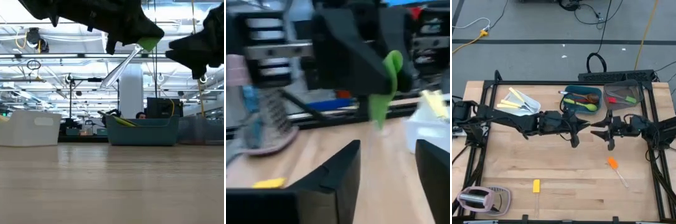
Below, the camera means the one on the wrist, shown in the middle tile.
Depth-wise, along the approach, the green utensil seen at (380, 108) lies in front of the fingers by 0.8 inches.
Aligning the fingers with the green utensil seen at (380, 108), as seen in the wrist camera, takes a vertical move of 0.6 inches up.
